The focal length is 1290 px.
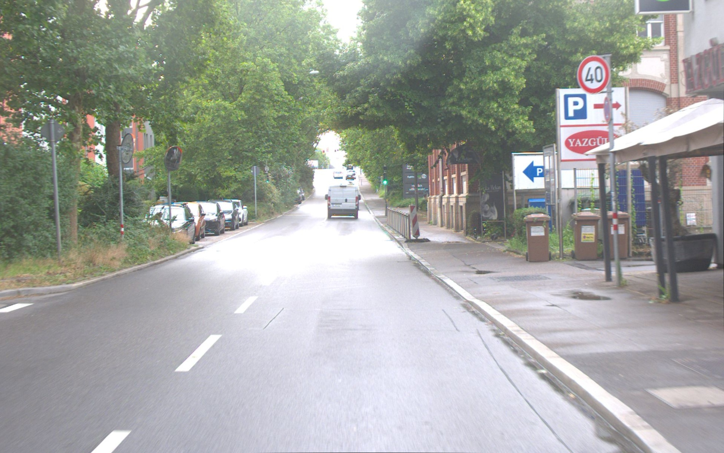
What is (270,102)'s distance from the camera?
75.1 meters

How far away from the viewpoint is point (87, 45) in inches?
1139

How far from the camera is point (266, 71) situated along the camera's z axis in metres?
76.0

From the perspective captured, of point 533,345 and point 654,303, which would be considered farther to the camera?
point 654,303

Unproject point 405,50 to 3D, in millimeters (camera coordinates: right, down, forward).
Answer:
(1389, -5185, 39453)

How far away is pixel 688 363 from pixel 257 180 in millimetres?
65457

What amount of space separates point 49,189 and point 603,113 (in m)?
12.4

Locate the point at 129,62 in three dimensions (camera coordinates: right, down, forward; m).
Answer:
(-5.08, -3.49, 28.55)

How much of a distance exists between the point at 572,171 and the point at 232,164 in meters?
43.5

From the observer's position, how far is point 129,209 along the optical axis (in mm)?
36328

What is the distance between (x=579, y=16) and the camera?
3908 cm

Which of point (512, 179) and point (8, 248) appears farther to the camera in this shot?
point (512, 179)

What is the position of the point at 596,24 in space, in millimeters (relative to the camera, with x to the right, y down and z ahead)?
(7025, -5823, 38342)

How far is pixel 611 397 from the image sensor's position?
956cm

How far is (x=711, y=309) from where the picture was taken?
52.1ft

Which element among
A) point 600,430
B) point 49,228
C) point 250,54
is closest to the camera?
point 600,430

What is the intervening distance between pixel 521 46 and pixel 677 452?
31674 mm

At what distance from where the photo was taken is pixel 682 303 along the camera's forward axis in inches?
661

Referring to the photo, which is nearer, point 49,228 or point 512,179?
point 49,228

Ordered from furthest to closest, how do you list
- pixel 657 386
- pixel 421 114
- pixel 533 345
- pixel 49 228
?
1. pixel 421 114
2. pixel 49 228
3. pixel 533 345
4. pixel 657 386

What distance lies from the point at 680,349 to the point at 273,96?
211 ft

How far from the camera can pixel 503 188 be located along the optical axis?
136 ft

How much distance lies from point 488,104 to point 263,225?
95.5ft
